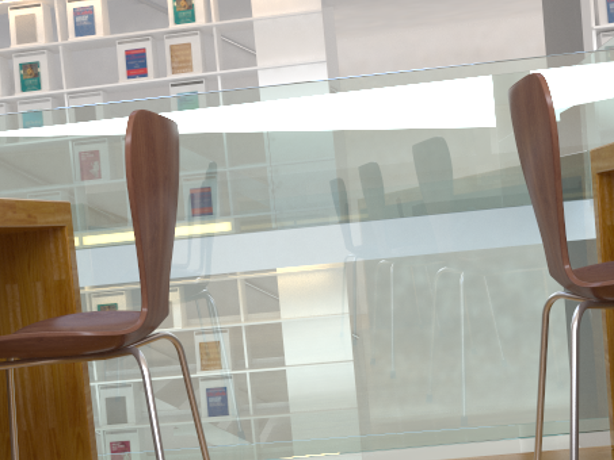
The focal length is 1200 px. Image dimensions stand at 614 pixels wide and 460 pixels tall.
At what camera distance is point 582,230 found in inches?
97.7

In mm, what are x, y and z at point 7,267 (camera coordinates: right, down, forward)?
(-590, 72, 2334)

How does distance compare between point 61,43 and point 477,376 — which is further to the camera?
point 61,43

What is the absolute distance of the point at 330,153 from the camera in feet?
8.10

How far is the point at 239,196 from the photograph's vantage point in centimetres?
247

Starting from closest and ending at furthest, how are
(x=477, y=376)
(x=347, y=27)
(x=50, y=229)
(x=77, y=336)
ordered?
(x=77, y=336) < (x=50, y=229) < (x=477, y=376) < (x=347, y=27)

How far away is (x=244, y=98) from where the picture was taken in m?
2.46

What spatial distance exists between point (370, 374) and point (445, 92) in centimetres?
59

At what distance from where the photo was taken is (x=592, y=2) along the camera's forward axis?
8.19 m

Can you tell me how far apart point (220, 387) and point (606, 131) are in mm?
932

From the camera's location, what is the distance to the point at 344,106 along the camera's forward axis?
2.47m

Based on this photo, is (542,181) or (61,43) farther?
(61,43)

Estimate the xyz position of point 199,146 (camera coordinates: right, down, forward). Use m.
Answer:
(-0.22, -0.17, 2.46)

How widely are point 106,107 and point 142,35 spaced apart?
6095 millimetres

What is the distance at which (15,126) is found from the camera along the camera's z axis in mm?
2454

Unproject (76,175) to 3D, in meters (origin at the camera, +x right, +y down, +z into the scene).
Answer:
(-0.47, -0.11, 2.46)

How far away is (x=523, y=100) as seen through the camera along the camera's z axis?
1784mm

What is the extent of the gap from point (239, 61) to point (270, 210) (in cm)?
821

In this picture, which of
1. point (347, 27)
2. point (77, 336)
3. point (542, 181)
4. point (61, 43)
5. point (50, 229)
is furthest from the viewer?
point (347, 27)

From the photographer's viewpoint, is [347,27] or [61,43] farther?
[347,27]

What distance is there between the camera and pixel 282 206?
247 centimetres

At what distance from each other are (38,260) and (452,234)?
83 cm

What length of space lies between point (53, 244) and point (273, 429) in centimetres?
59
